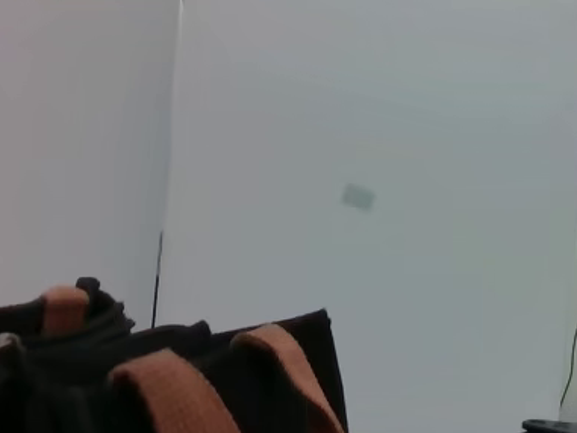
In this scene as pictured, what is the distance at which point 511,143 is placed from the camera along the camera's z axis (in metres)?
0.831

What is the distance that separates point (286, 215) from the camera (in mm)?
897

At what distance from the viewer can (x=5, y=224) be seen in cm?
71.9

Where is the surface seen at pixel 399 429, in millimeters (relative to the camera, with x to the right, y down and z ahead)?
(104, 200, 859)

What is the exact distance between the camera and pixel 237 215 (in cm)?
91.3

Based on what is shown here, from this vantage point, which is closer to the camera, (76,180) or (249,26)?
(76,180)

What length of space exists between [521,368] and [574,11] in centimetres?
32.5

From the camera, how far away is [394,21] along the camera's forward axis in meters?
0.866

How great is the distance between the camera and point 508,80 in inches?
32.79

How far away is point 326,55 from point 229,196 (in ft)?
0.547

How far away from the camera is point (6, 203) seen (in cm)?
71.8

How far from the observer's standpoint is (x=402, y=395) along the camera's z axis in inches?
33.80

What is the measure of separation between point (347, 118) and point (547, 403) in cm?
32.2

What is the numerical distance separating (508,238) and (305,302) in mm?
203

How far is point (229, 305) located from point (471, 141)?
285mm

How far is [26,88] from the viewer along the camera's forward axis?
0.727 metres

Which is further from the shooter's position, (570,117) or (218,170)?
(218,170)

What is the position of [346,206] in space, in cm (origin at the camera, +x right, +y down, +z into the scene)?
(5.5, -0.9, 87.8)

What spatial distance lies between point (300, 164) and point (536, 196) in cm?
22.6

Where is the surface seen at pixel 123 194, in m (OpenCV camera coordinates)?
(-0.152, -0.020, 0.868)
